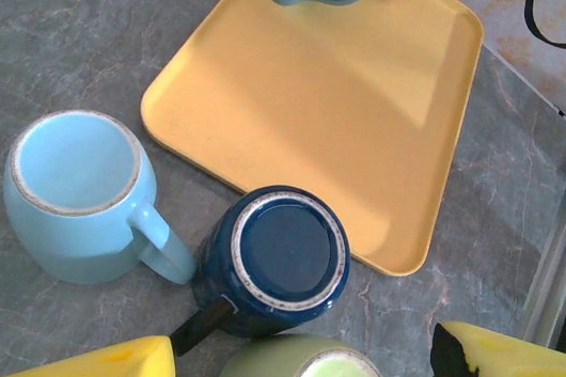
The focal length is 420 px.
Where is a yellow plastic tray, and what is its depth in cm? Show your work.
Location: (337, 103)
Edge pixels: (209, 15), (452, 154)
Span in the image = √((452 − 209)² + (154 − 15)²) = 280 px
True span ≈ 27.4 cm
Depth = focal length × true span ÷ span in the image = 420 × 27.4 ÷ 280 = 41.1 cm
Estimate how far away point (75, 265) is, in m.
0.230
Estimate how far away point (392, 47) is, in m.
0.467
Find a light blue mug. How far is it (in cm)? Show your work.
Location: (79, 172)
Edge pixels: (21, 242), (154, 181)
Span in the image = √((154 − 21)² + (242 − 181)²) = 146 px
True span ≈ 7.5 cm
Depth = focal length × true span ÷ span in the image = 420 × 7.5 ÷ 146 = 21.6 cm
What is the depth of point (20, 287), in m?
0.260
